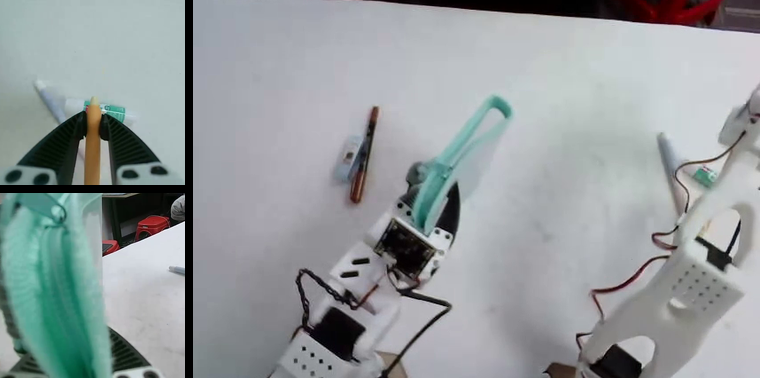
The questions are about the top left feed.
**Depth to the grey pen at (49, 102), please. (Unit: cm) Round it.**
roughly 23 cm

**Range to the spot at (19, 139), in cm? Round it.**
roughly 23 cm

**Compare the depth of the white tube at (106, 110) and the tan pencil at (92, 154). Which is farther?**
the white tube

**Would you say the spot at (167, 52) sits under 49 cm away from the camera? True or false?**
true

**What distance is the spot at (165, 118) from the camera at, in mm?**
roughly 231 mm

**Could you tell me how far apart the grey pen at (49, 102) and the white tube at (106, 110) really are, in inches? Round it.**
roughly 3 in

